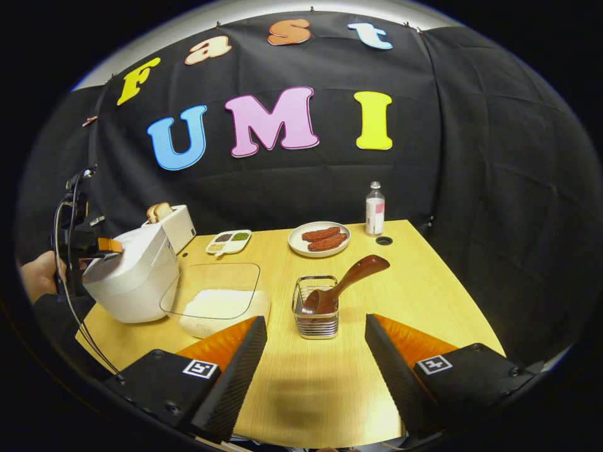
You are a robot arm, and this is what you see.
Input: Work out how far the spot at (340, 155) is from the camera's viewpoint. A rough figure will do. Spell it out.
Output: seventy-six centimetres
Input: 23 centimetres — is the spot at (229, 305) closer than that to the camera? Yes or no?
Output: no
Input: How much distance lies between the spot at (482, 213) and the spot at (200, 215), point to point? A rough figure will do. Spell it out.
Output: one hundred twenty-five centimetres
Input: camera to the spot at (374, 280) distance pls
A rough figure will do. Spell it out.
Output: forty-three centimetres
Input: Report the depth value at the spot at (482, 213). A rough figure will do. Spell it out.
Output: fifty-eight centimetres
